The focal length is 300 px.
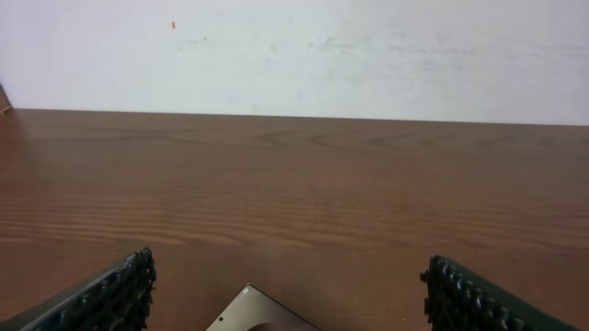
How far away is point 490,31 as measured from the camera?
546 millimetres

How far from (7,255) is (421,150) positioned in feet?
1.853

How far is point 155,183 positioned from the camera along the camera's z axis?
0.404 metres

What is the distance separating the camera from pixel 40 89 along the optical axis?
0.574 meters

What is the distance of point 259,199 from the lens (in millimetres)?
387

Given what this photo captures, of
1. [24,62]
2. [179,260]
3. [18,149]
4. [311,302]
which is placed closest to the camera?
[311,302]

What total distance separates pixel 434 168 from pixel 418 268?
0.219 metres

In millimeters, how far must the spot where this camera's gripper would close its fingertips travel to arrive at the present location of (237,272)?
215

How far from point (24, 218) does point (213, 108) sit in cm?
35.2

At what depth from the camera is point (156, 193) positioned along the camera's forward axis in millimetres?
385

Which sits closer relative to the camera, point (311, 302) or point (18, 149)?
point (311, 302)

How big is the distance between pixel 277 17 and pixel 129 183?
0.363 m

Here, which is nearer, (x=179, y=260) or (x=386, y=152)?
(x=179, y=260)

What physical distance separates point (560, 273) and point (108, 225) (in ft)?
1.601

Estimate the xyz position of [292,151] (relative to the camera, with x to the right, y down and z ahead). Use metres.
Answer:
(-0.009, -0.024, 0.497)

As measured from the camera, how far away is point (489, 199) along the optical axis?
409 millimetres

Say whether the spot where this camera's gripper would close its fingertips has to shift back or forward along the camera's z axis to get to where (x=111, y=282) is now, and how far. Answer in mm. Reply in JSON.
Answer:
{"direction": "back", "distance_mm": 20}

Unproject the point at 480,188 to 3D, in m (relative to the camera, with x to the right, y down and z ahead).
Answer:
(0.267, 0.034, 0.432)

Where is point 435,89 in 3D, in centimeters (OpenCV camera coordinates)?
(27.9, -15.4, 60.1)

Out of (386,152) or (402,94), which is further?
(402,94)

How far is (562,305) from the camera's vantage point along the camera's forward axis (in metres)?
0.276

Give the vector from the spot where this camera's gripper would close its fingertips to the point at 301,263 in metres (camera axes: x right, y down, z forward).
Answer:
(0.005, 0.065, 0.208)

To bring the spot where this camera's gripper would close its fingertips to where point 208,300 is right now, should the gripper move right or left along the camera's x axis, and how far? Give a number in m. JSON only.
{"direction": "left", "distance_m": 0.078}

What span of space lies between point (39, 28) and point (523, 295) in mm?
798

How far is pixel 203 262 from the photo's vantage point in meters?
0.299

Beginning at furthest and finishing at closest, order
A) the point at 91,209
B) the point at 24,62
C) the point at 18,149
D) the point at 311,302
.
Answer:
the point at 24,62 > the point at 18,149 > the point at 91,209 > the point at 311,302

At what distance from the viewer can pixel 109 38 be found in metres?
0.531
